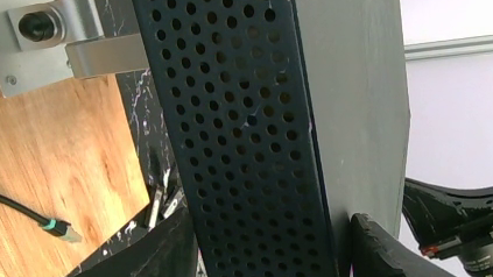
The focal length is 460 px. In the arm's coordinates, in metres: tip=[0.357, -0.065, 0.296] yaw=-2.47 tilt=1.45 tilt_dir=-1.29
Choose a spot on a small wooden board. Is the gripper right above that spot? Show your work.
Small wooden board: at (53, 146)
Spot straight below the gripper: left of the image
Offset right in the image ≈ 0.172 m
Offset up in the image ≈ 0.109 m
Image right, in the arm's axes = (cos(yaw), sin(yaw)) = (cos(-2.47), sin(-2.47)) = (-0.783, -0.622)
Image up, in the arm's axes = (-sin(yaw), cos(yaw)) = (0.622, -0.783)
Move = offset right × image right + offset up × image up = 0.172 × (-0.783, -0.622) + 0.109 × (0.622, -0.783) = (-0.067, -0.192) m
Goal = tip + move = (0.357, -0.065) + (-0.067, -0.192) = (0.290, -0.257) m
Length of the move = √((-0.067)² + (-0.192)²) = 0.203 m
Lined up (within 0.02 m)? 0.203 ≥ 0.02, so no
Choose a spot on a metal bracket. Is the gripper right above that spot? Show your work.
Metal bracket: at (42, 40)
Spot straight below the gripper: left of the image
Offset right in the image ≈ 0.104 m
Offset up in the image ≈ 0.173 m
Image right, in the arm's axes = (cos(yaw), sin(yaw)) = (cos(-2.47), sin(-2.47)) = (-0.783, -0.622)
Image up, in the arm's axes = (-sin(yaw), cos(yaw)) = (0.622, -0.783)
Move = offset right × image right + offset up × image up = 0.104 × (-0.783, -0.622) + 0.173 × (0.622, -0.783) = (0.026, -0.200) m
Goal = tip + move = (0.357, -0.065) + (0.026, -0.200) = (0.383, -0.265) m
Length of the move = √(0.026² + (-0.200)²) = 0.202 m
Lined up (within 0.02 m)? 0.202 ≥ 0.02, so no
